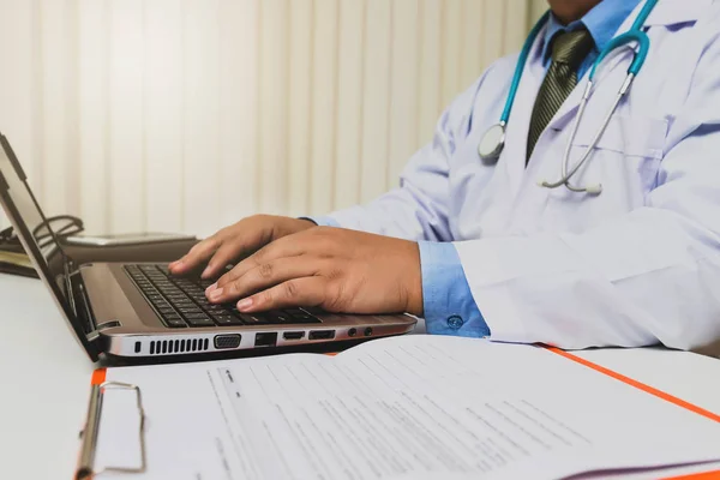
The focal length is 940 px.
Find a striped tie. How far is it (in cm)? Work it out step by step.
Location: (558, 79)
Endpoints: (526, 163), (582, 29)
Apparent span = √((582 − 526)² + (163 − 29)²) = 145 px
True span ≈ 16.9 cm
Depth = focal length × true span / apparent span = 940 × 16.9 / 145 = 109.6 cm
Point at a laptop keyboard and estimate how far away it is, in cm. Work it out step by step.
Location: (196, 305)
Endpoints: (126, 271), (318, 322)
Apparent span = √((318 − 126)² + (322 − 271)²) = 199 px
True span ≈ 17.1 cm
Depth = focal length × true span / apparent span = 940 × 17.1 / 199 = 80.8 cm
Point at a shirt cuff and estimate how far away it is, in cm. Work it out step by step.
Location: (448, 293)
Endpoints: (429, 241), (463, 336)
Apparent span = √((463 − 429)² + (336 − 241)²) = 101 px
True span ≈ 8.8 cm
Depth = focal length × true span / apparent span = 940 × 8.8 / 101 = 81.9 cm
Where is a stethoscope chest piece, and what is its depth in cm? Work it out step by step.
Location: (492, 144)
Endpoints: (485, 162), (501, 123)
Apparent span = √((501 − 485)² + (162 − 123)²) = 42 px
True span ≈ 5.1 cm
Depth = focal length × true span / apparent span = 940 × 5.1 / 42 = 114.1 cm
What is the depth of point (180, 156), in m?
1.528
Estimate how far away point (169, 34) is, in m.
1.502
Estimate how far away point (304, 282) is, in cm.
78.9
